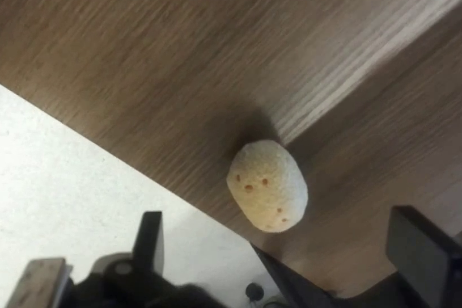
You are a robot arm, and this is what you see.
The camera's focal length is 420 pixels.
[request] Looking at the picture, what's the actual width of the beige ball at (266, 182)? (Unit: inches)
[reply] about 1.5 in
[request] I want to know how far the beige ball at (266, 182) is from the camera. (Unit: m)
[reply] about 0.212 m
